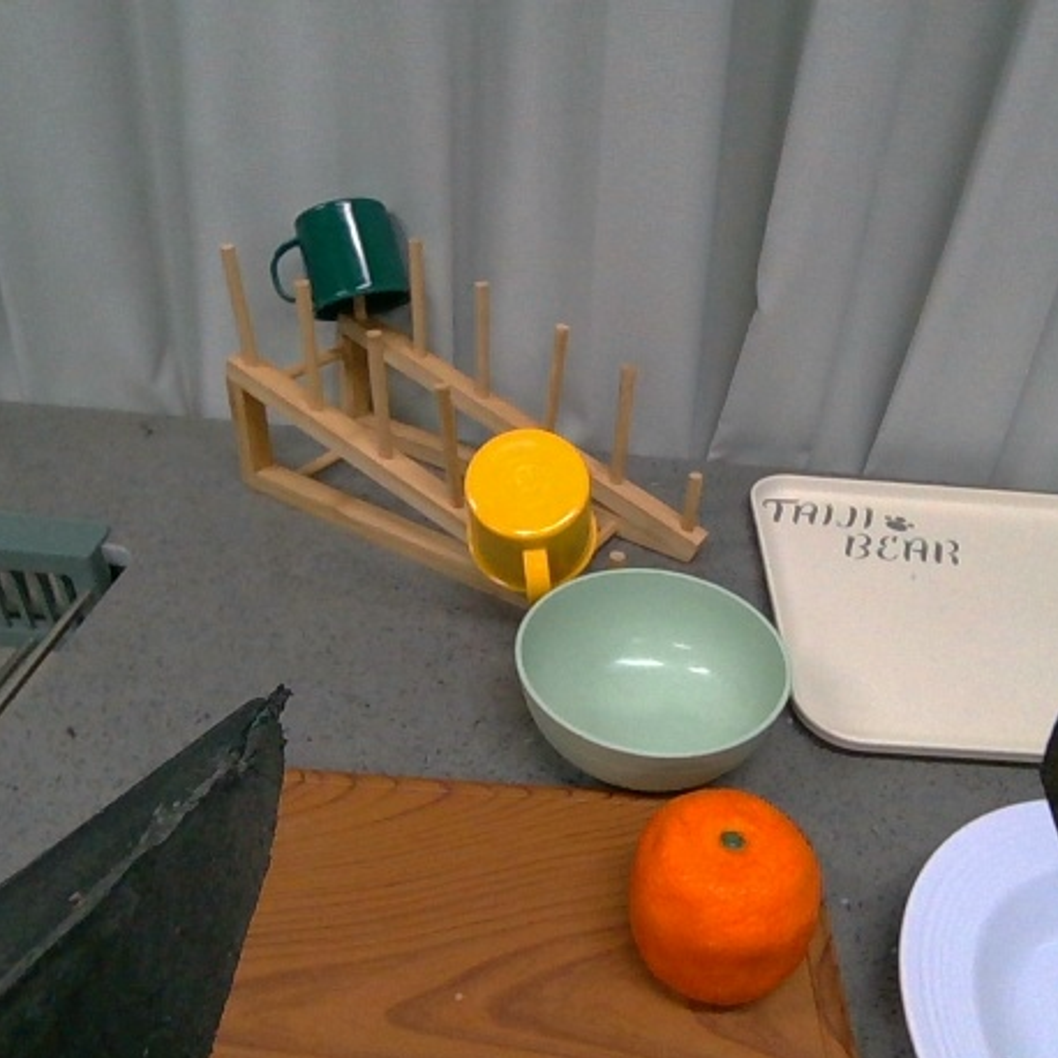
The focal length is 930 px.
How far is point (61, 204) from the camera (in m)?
0.666
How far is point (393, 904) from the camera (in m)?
0.391
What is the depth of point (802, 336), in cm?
66.9
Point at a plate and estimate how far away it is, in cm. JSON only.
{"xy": [1012, 1026], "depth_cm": 36.2}
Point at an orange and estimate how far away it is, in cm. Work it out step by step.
Position in the image: (724, 878)
Endpoints: (703, 1000), (744, 794)
Span in the image = √((744 − 703)² + (1000 − 794)²) = 210 px
Real span ≈ 7.7 cm
Depth = focal length × real span ÷ span in the image = 930 × 7.7 ÷ 210 = 34.1 cm
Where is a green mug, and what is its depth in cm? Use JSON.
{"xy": [345, 236], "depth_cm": 64.7}
